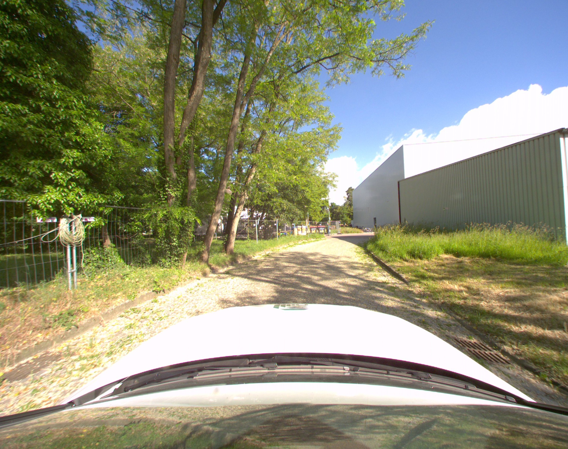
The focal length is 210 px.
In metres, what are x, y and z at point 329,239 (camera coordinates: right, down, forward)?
(4.22, 1.67, 21.46)

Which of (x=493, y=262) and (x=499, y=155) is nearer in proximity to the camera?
(x=493, y=262)

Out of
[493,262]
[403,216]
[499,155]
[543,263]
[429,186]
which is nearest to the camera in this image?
[543,263]

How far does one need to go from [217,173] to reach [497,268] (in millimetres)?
9286

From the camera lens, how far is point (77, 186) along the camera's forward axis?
406cm

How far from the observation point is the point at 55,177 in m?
3.67

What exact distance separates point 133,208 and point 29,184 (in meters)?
2.63

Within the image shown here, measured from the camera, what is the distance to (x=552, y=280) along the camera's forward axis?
4305 mm

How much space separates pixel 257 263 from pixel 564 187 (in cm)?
1162

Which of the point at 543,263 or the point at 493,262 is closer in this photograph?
the point at 543,263

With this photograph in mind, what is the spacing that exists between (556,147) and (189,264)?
13.7m

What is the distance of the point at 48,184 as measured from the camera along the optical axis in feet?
12.7

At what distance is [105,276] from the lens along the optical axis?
17.7ft

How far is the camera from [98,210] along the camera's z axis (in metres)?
4.69

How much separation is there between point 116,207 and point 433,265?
31.8 ft

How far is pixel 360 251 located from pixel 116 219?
1083cm

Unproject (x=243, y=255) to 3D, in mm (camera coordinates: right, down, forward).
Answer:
(-2203, 1565, 10431)

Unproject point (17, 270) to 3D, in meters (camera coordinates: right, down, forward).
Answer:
(-10.83, 1.87, 8.51)

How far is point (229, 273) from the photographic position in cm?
717

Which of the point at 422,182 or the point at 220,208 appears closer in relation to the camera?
the point at 220,208

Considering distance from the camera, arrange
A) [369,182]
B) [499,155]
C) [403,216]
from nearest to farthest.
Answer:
[499,155]
[403,216]
[369,182]

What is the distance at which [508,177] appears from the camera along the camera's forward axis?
9595 mm

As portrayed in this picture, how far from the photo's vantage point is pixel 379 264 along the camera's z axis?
8.27 m
